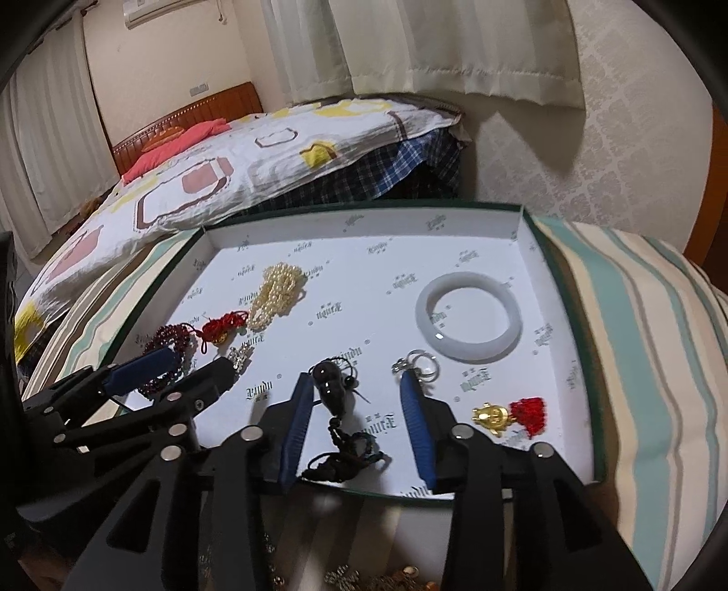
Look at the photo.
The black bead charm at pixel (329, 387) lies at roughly 14.5 centimetres from the camera.
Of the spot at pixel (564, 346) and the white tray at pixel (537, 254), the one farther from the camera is the white tray at pixel (537, 254).
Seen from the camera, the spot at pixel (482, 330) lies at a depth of 16.2 centimetres.
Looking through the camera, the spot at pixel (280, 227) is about 26.1 centimetres away.
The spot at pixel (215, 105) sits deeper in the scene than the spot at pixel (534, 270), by 152.6 centimetres.
